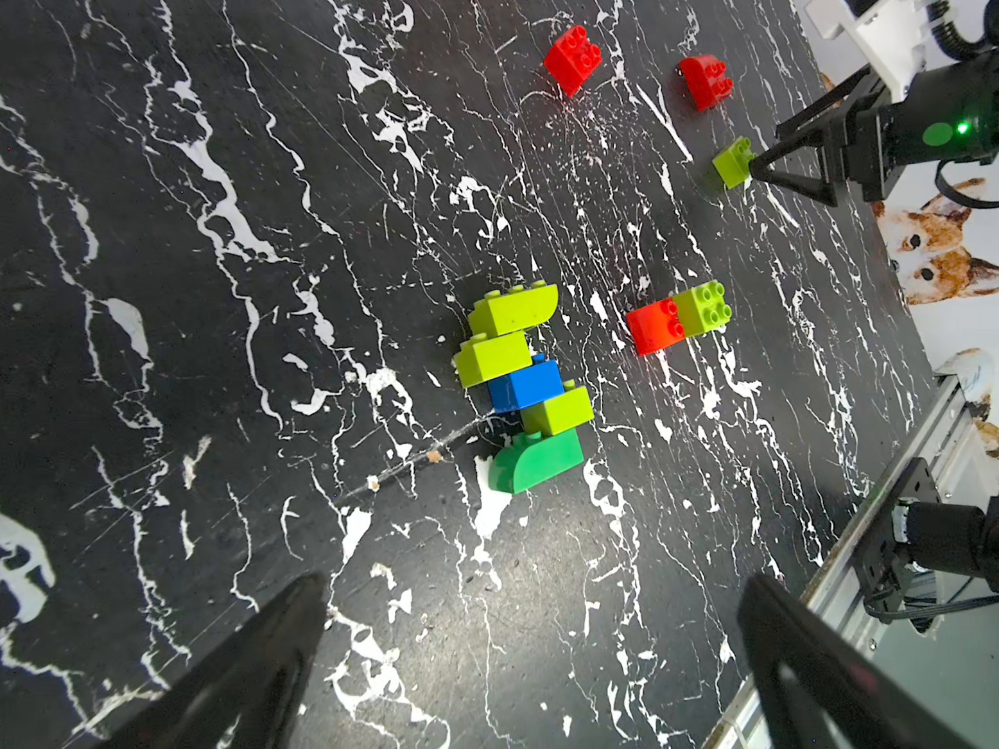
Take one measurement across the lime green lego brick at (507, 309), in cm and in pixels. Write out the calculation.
Actual span ~ 5.3 cm
Opposite edges: (468, 319), (558, 298)
Span in pixels = sqrt((558 - 468)**2 + (319 - 298)**2) = 92 px
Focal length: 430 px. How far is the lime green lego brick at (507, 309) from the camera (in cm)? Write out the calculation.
Depth = focal length * actual span / span in pixels = 430 * 5.3 / 92 = 24.8 cm
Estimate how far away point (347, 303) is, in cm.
22.4
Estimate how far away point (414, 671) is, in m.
0.211
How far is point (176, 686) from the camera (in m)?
0.063
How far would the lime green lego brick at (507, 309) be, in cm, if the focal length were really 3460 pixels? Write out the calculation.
Depth = focal length * actual span / span in pixels = 3460 * 5.3 / 92 = 199.3 cm
